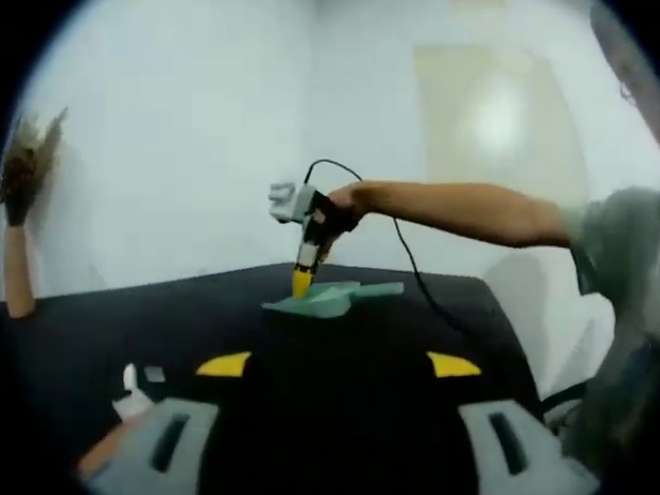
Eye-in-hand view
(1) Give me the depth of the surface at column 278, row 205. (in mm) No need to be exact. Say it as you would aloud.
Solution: three hundred thirty-three millimetres
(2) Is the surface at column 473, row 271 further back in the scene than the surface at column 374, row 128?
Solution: nope
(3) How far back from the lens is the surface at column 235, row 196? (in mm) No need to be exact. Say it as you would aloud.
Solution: six hundred forty-one millimetres
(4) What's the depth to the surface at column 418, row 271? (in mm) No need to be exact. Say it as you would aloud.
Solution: six hundred ninety-two millimetres
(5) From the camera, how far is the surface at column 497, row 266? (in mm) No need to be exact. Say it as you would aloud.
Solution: five hundred fifty-seven millimetres
